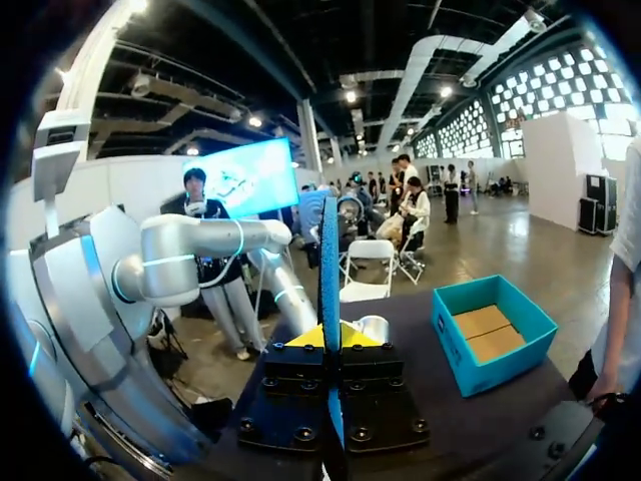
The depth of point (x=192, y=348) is 1.81 m.
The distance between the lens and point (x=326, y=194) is 3.20 m.
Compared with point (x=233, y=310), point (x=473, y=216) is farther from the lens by 3.18 m.
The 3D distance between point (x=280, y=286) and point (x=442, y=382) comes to 0.56 m.
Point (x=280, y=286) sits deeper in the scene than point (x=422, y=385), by 0.17 m.
